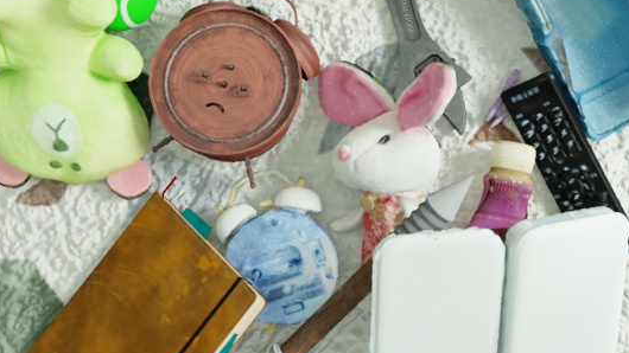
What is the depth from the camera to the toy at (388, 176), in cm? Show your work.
Edge pixels: (361, 68), (362, 265)
True size across the line of sight: about 15.1 cm
Size in the image = sqrt((362 - 361)^2 + (265 - 68)^2) = 197 px
Focal length: about 1090 px
Distance from the camera = focal length * true size / size in the image = 1090 * 15.1 / 197 = 83.5 cm
